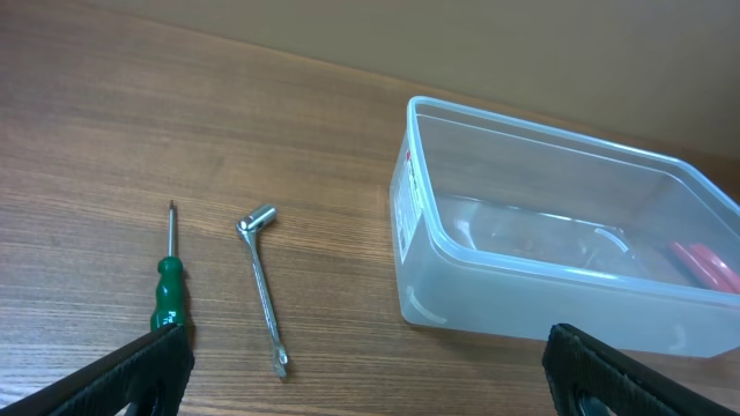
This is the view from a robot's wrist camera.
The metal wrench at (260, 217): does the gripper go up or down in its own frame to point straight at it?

Go down.

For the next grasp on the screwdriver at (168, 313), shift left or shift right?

The screwdriver at (168, 313)? left.

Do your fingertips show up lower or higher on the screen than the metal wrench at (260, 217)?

The fingertips are lower in the picture.

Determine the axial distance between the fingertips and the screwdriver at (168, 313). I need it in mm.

It's 100 millimeters.

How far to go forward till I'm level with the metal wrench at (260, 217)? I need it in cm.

About 19.7 centimeters, forward only.

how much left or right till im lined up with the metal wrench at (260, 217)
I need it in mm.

88 millimeters left, approximately.

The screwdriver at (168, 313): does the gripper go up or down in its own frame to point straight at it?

Move down.

